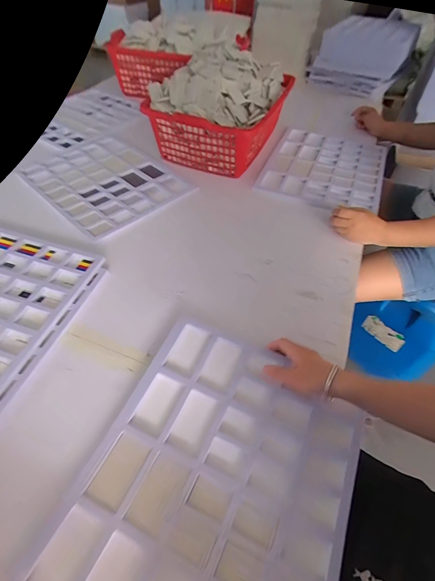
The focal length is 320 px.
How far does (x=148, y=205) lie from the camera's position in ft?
2.761

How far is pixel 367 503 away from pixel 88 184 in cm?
92.5

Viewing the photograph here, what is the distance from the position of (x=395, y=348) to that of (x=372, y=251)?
43.7 cm

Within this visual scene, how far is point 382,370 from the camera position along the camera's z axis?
1142mm

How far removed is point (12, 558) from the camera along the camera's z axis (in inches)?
15.05

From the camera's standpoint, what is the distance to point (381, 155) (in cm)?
104.9

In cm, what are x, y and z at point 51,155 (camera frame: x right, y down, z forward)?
(-50.8, -41.3, 96.6)

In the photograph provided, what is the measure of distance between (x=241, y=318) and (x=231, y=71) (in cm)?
71.4

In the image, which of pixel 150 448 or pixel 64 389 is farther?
pixel 64 389

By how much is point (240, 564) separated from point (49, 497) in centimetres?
26.8

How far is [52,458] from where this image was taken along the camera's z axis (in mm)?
469

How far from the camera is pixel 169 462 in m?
0.457

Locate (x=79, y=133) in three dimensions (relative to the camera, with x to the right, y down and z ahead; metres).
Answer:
(-0.456, -0.519, 1.044)

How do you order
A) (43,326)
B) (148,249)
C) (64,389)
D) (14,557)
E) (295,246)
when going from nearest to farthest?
(14,557) < (64,389) < (43,326) < (148,249) < (295,246)

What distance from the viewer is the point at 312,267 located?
73.5 cm

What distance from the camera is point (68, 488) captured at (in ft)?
1.465

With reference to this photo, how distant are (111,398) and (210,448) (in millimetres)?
187

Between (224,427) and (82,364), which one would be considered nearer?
(224,427)

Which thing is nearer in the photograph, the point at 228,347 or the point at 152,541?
the point at 152,541

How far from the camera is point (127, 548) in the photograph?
1.280 feet

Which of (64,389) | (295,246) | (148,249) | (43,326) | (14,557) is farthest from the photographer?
(295,246)

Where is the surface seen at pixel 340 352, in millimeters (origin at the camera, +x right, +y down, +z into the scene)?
(225, 114, 580)

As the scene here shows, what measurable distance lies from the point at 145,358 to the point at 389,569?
1.405ft
